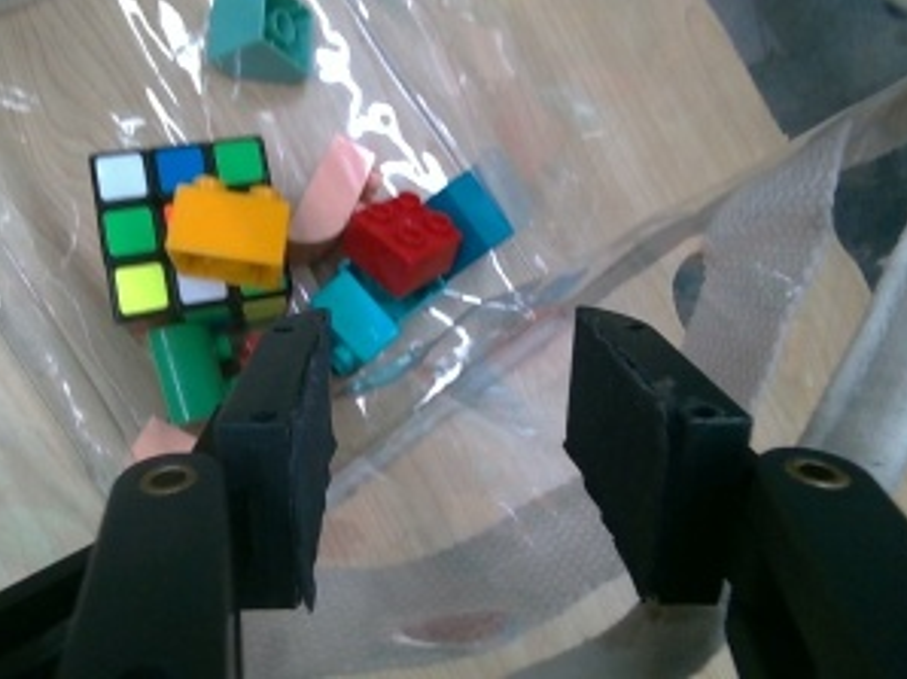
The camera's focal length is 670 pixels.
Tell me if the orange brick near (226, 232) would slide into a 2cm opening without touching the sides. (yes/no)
No
